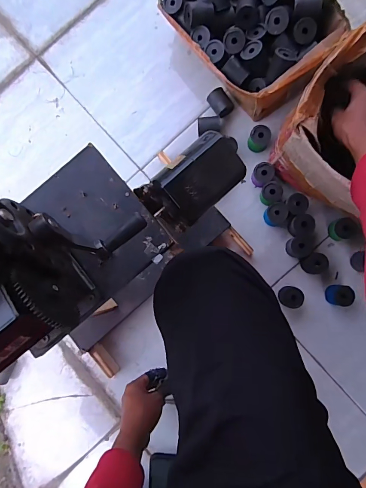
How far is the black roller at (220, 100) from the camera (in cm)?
73.9
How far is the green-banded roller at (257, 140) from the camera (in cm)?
71.8
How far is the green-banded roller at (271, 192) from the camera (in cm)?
70.5
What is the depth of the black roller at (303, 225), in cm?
69.1
